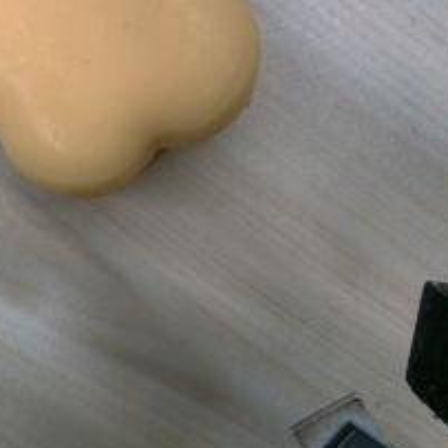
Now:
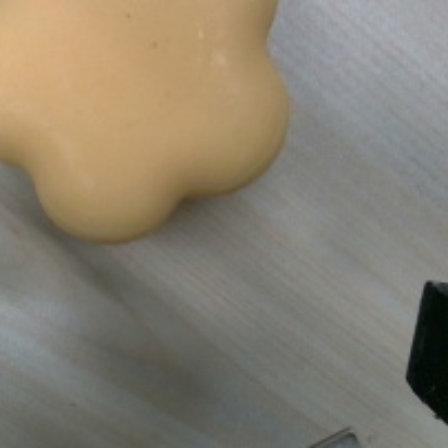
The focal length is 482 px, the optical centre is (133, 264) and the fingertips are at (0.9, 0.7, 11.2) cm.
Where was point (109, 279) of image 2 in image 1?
[91, 243]
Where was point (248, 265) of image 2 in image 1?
[237, 223]
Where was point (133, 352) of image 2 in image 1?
[122, 319]
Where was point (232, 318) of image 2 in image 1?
[225, 281]
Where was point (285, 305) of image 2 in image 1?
[279, 264]
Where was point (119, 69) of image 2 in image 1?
[73, 3]
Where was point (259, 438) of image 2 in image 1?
[259, 406]
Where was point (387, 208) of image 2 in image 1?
[382, 155]
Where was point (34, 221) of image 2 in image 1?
[11, 185]
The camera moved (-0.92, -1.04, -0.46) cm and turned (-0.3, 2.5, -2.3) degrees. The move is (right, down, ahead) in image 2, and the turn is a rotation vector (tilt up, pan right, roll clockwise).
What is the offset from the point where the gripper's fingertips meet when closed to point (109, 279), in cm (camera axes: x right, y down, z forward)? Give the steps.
Match in image 1: (91, 243)
Lens distortion: small
Without the rotation = (91, 243) rotated by (0.3, -2.5, 2.3) degrees = (71, 238)
Disparity in y = 238 − 279 = -41 px
Pixels from centre = 238 − 264 = -26 px
Depth = (focal length × move down − pixels from centre × move ahead) ÷ disparity = (482 × (-1.04) − (-26) × (-0.46)) ÷ (-41) = (-501.28 − 11.96) ÷ (-41) = -513.24 ÷ (-41) = 12.5 cm
Right of the camera = (x − centre x) × depth ÷ focal length = (109 − 133) × 12.5 ÷ 482 = -0.6 cm
Down from the camera = (y − centre y) × depth ÷ focal length = (279 − 264) × 12.5 ÷ 482 = 0.4 cm
From the fingertips = (right, down, depth) − fingertips = (-0.6, 0.4, 12.5) − (0.9, 0.7, 11.2) = (-1.5, -0.3, 1.3) cm
Between the fingers? maybe
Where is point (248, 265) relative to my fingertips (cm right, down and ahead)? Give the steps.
Match in image 1: (237, 223)
Lens distortion: small
Without the rotation = (237, 223) rotated by (0.3, -2.5, 2.3) degrees = (217, 225)
Disparity in y = 225 − 265 = -40 px
Pixels from centre = 225 − 264 = -39 px
Depth = (focal length × move down − pixels from centre × move ahead) ÷ disparity = (482 × (-1.04) − (-39) × (-0.46)) ÷ (-40) = (-501.28 − 17.94) ÷ (-40) = -519.22 ÷ (-40) = 13.0 cm
Right of the camera = (x − centre x) × depth ÷ focal length = (248 − 133) × 13.0 ÷ 482 = 3.1 cm
Down from the camera = (y − centre y) × depth ÷ focal length = (265 − 264) × 13.0 ÷ 482 = 0.0 cm
From the fingertips = (right, down, depth) − fingertips = (3.1, 0.0, 13.0) − (0.9, 0.7, 11.2) = (2.2, -0.7, 1.8) cm
Between the fingers? no
